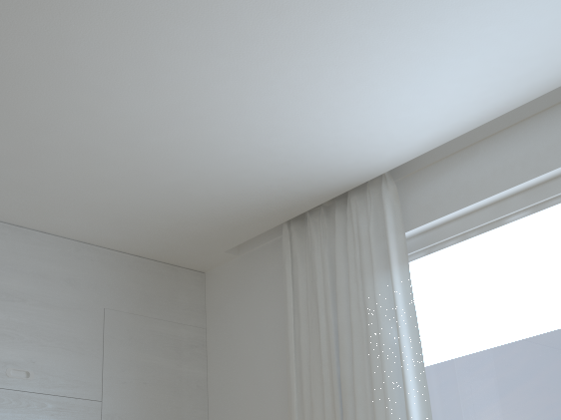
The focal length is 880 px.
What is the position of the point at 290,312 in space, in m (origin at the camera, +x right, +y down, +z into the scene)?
(0.05, 0.45, 3.89)

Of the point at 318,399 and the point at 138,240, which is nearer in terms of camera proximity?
the point at 318,399

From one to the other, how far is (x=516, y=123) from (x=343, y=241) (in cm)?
89

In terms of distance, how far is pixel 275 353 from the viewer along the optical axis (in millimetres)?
4009

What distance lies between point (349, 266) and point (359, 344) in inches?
13.3

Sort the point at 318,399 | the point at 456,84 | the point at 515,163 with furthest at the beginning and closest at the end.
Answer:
the point at 318,399
the point at 515,163
the point at 456,84

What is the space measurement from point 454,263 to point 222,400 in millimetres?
1384

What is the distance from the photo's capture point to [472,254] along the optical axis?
136 inches

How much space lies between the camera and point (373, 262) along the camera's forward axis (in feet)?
11.8

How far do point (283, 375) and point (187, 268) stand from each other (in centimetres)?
87

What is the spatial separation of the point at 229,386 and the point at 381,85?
5.96 feet

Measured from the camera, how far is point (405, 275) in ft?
11.5

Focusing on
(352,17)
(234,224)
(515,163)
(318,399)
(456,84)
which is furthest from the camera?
(234,224)

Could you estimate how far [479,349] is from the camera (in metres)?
3.32

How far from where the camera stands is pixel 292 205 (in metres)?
3.87

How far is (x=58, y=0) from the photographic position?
8.23 feet

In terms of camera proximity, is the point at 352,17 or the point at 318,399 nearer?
the point at 352,17

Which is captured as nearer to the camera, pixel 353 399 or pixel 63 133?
pixel 63 133

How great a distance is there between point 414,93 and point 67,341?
1885mm

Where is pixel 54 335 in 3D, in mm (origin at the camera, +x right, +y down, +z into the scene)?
(-991, 552, 3832)

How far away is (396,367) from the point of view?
341 centimetres

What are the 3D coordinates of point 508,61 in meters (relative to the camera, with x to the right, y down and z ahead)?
(0.75, -0.49, 2.95)

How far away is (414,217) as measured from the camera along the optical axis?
3.59m
